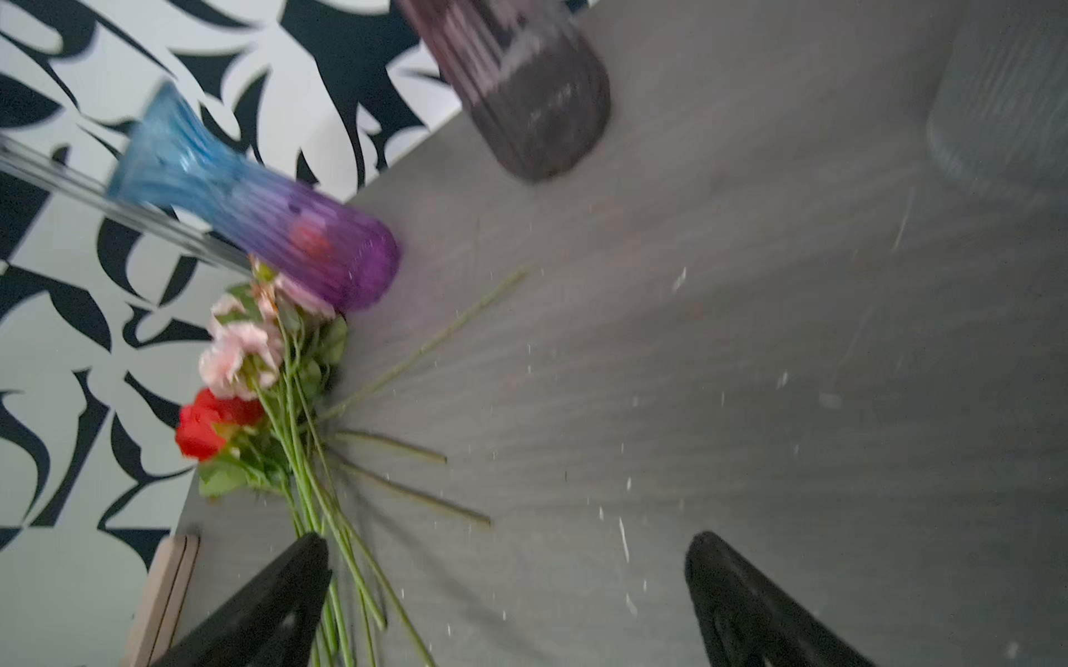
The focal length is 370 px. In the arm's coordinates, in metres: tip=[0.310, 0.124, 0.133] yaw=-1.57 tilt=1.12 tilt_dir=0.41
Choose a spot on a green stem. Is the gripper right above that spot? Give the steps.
Green stem: pixel (517, 276)
Where the gripper would land: (671, 550)
Error right in the picture ≈ -0.086 m
Error up in the picture ≈ 0.188 m
Picture right, in the arm's axes = (cos(yaw), sin(yaw)) = (cos(-1.57), sin(-1.57)) = (0.001, -1.000)
Picture up, in the arm's axes = (-sin(yaw), cos(yaw)) = (1.000, 0.001)
Move = error right × picture right + error up × picture up = -0.086 × (0.001, -1.000) + 0.188 × (1.000, 0.001) = (0.188, 0.086) m
Goal = tip + move = (0.310, 0.124) + (0.188, 0.086) = (0.498, 0.210) m
Length of the move = √(0.188² + 0.086²) = 0.207 m
Lined up (within 0.02 m)? 0.207 ≥ 0.02, so no
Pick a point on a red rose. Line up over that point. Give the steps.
Red rose: pixel (213, 413)
Where the gripper would land: (671, 550)
Error right in the picture ≈ -0.389 m
Error up in the picture ≈ 0.115 m
Picture right, in the arm's axes = (cos(yaw), sin(yaw)) = (cos(-1.57), sin(-1.57)) = (0.001, -1.000)
Picture up, in the arm's axes = (-sin(yaw), cos(yaw)) = (1.000, 0.001)
Move = error right × picture right + error up × picture up = -0.389 × (0.001, -1.000) + 0.115 × (1.000, 0.001) = (0.115, 0.389) m
Goal = tip + move = (0.310, 0.124) + (0.115, 0.389) = (0.425, 0.513) m
Length of the move = √(0.115² + 0.389²) = 0.406 m
Lined up before moving (within 0.02 m)? 0.406 ≥ 0.02, so no
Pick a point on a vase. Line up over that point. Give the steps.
Vase: pixel (320, 242)
Where the gripper would land: (671, 550)
Error right in the picture ≈ -0.260 m
Error up in the picture ≈ 0.255 m
Picture right, in the arm's axes = (cos(yaw), sin(yaw)) = (cos(-1.57), sin(-1.57)) = (0.001, -1.000)
Picture up, in the arm's axes = (-sin(yaw), cos(yaw)) = (1.000, 0.001)
Move = error right × picture right + error up × picture up = -0.260 × (0.001, -1.000) + 0.255 × (1.000, 0.001) = (0.255, 0.260) m
Goal = tip + move = (0.310, 0.124) + (0.255, 0.260) = (0.565, 0.384) m
Length of the move = √(0.255² + 0.260²) = 0.364 m
Lined up before moving (within 0.02 m)? 0.364 ≥ 0.02, so no
